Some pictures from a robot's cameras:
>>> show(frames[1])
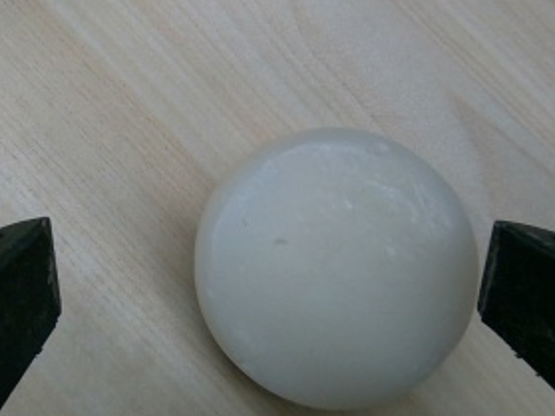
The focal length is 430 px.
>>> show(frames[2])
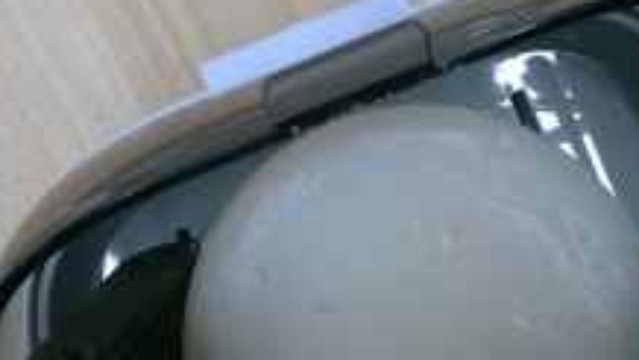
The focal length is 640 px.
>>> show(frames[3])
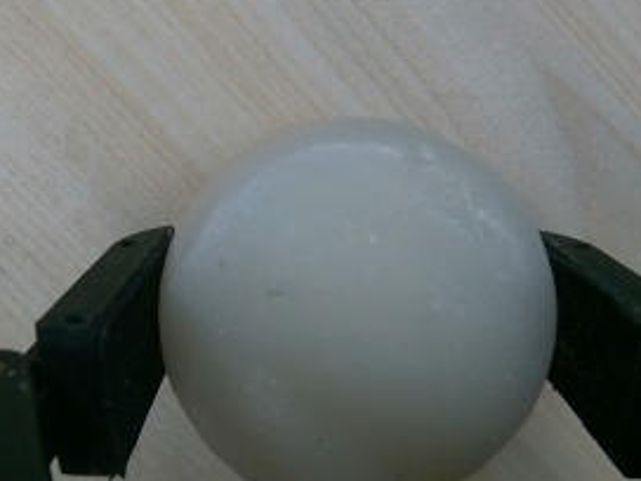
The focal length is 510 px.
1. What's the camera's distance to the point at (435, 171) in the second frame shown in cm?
approx. 7.6 cm
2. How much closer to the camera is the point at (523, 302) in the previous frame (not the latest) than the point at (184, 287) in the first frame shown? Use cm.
5.8 cm
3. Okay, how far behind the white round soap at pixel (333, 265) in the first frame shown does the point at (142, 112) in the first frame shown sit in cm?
approx. 3.6 cm
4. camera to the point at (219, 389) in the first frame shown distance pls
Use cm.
approx. 13.1 cm
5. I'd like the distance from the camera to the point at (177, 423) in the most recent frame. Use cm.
approx. 11.8 cm
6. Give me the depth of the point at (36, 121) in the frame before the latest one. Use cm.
approx. 14.7 cm
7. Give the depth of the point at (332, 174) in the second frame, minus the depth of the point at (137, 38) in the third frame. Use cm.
-2.9 cm
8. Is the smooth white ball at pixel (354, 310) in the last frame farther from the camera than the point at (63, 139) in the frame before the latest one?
no
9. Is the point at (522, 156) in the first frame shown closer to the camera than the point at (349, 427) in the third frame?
no
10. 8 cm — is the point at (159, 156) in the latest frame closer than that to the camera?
no
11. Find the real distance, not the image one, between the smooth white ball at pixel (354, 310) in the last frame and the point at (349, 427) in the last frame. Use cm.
approx. 1.8 cm
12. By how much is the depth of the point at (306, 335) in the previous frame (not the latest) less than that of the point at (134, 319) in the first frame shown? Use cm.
5.4 cm
